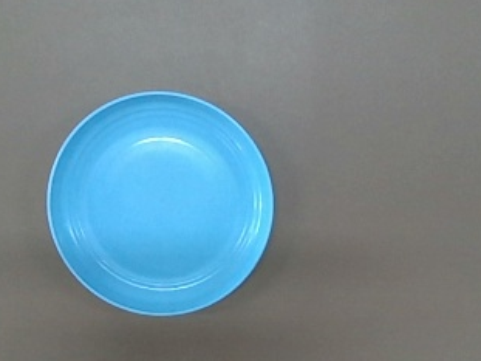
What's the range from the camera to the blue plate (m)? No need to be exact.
Depth: 0.54 meters.
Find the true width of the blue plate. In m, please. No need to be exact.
0.20 meters or so.
